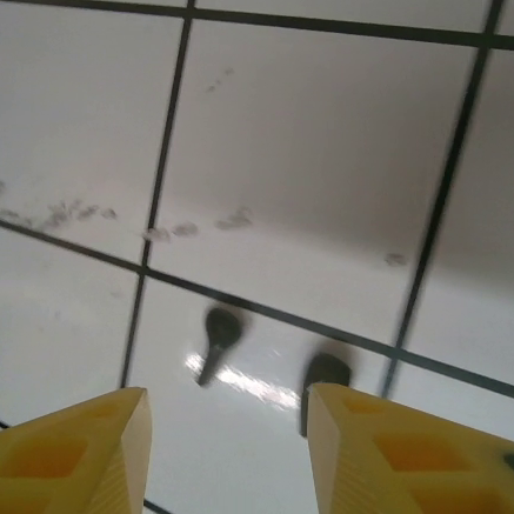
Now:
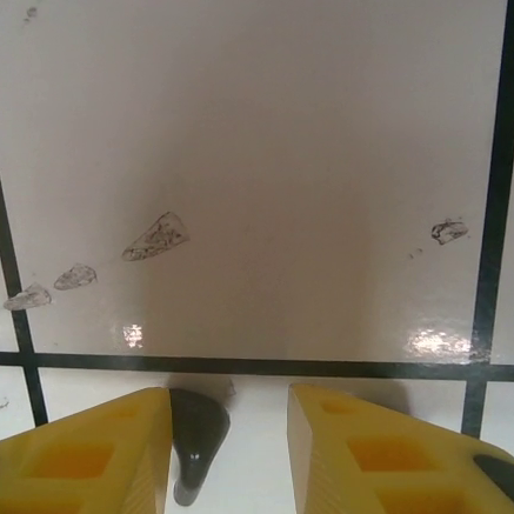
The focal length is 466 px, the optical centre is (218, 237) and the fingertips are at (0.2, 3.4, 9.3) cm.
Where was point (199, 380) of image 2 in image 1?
[232, 308]
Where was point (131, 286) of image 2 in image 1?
[214, 244]
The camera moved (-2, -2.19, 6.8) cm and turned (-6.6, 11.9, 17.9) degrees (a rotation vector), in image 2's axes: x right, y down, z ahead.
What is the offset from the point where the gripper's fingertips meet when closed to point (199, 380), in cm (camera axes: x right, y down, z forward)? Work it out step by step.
Same point in image 1: (232, 308)
Lens distortion: small
Corrected for the turn = (232, 308) rotated by (6.6, -11.9, -17.9) degrees = (149, 262)
Shift in y = 262 - 380 = -118 px
Pixels from centre = 262 - 237 = 25 px
Depth = (focal length * move down - pixels from centre * move ahead) / shift = (466 * (-2.19) - 25 * 6.8) / (-118) = (-1020.54 - 170) / (-118) = -1190.54 / (-118) = 10.1 cm
Right of the camera = (x - centre x) * depth / focal length = (199 - 218) * 10.1 / 466 = -0.4 cm
Down from the camera = (y - centre y) * depth / focal length = (380 - 237) * 10.1 / 466 = 3.1 cm
From the fingertips = (right, down, depth) - fingertips = (-0.4, 3.1, 10.1) - (0.2, 3.4, 9.3) = (-0.6, -0.3, 0.8) cm
Between the fingers? maybe
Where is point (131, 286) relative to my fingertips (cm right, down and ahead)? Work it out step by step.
Same point in image 1: (214, 244)
Lens distortion: small
Corrected for the turn = (214, 244) rotated by (6.6, -11.9, -17.9) degrees = (111, 207)
Shift in y = 207 - 286 = -79 px
Pixels from centre = 207 - 237 = -30 px
Depth = (focal length * move down - pixels from centre * move ahead) / shift = (466 * (-2.19) - (-30) * 6.8) / (-79) = (-1020.54 - (-204)) / (-79) = -816.54 / (-79) = 10.3 cm
Right of the camera = (x - centre x) * depth / focal length = (131 - 218) * 10.3 / 466 = -1.9 cm
Down from the camera = (y - centre y) * depth / focal length = (286 - 237) * 10.3 / 466 = 1.1 cm
From the fingertips = (right, down, depth) - fingertips = (-1.9, 1.1, 10.3) - (0.2, 3.4, 9.3) = (-2.1, -2.3, 1.0) cm
Between the fingers? no
